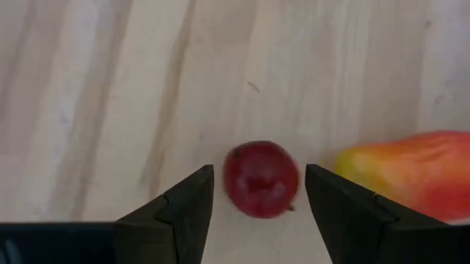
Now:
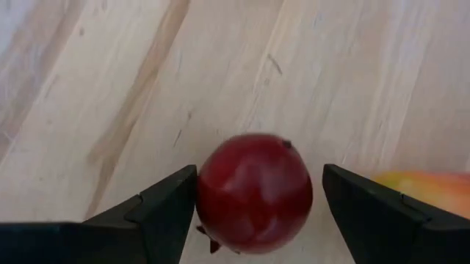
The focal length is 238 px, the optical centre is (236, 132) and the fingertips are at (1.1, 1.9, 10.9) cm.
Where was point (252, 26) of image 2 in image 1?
[232, 63]
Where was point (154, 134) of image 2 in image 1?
[180, 155]
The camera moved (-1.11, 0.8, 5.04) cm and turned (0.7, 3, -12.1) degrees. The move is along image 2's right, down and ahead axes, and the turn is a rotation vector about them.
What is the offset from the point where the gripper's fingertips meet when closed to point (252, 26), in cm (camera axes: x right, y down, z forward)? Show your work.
In image 1: (232, 63)
Lens distortion: small
Without the rotation = (232, 63) rotated by (-0.7, -3, 12.1) degrees = (234, 65)
Disparity in y = 65 − 26 = 39 px
Pixels from centre = 65 − 132 = -67 px
Depth = (focal length × move down − pixels from centre × move ahead) ÷ disparity = (238 × 0.8 − (-67) × 5.04) ÷ 39 = (190.4 − (-337.68)) ÷ 39 = 528.08 ÷ 39 = 13.5 cm
Right of the camera = (x − centre x) × depth ÷ focal length = (252 − 236) × 13.5 ÷ 238 = 0.9 cm
Down from the camera = (y − centre y) × depth ÷ focal length = (26 − 132) × 13.5 ÷ 238 = -6.0 cm
Offset = (right, down, depth) − fingertips = (0.9, -6.0, 13.5) − (1.1, 1.9, 10.9) = (-0.2, -7.9, 2.6) cm
If I closed now, would that point be between the fingertips? no
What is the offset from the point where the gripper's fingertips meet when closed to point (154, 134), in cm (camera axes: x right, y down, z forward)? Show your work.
In image 1: (180, 155)
Lens distortion: small
Without the rotation = (180, 155) rotated by (-0.7, -3, 12.1) degrees = (163, 144)
Disparity in y = 144 − 134 = 10 px
Pixels from centre = 144 − 132 = 12 px
Depth = (focal length × move down − pixels from centre × move ahead) ÷ disparity = (238 × 0.8 − 12 × 5.04) ÷ 10 = (190.4 − 60.48) ÷ 10 = 129.92 ÷ 10 = 13.0 cm
Right of the camera = (x − centre x) × depth ÷ focal length = (154 − 236) × 13.0 ÷ 238 = -4.5 cm
Down from the camera = (y − centre y) × depth ÷ focal length = (134 − 132) × 13.0 ÷ 238 = 0.1 cm
Offset = (right, down, depth) − fingertips = (-4.5, 0.1, 13.0) − (1.1, 1.9, 10.9) = (-5.6, -1.8, 2.1) cm
If I closed now, would that point be between the fingertips? no
